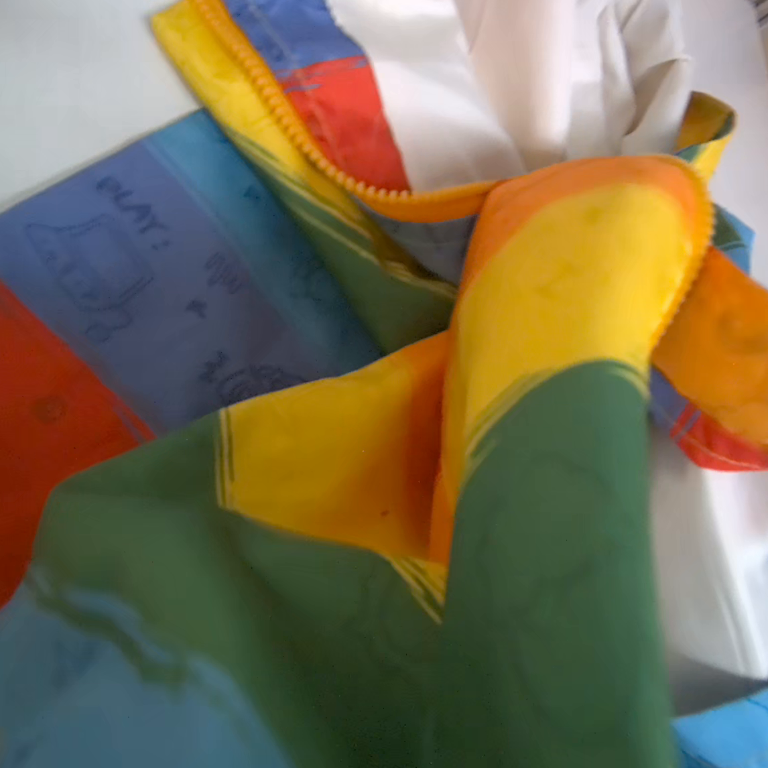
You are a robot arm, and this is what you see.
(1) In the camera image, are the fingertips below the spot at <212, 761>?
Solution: No.
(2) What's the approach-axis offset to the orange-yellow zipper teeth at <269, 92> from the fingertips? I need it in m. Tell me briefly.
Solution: It's 0.106 m.
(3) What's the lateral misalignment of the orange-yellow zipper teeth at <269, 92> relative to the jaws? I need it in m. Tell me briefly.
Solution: Estimate: 0.033 m left.
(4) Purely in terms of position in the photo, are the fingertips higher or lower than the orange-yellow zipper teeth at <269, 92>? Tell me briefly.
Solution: In the photo, the fingertips appear lower than the orange-yellow zipper teeth at <269, 92>.
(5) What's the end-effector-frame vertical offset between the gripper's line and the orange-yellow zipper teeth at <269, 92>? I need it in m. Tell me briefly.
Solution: It's 0.100 m up.
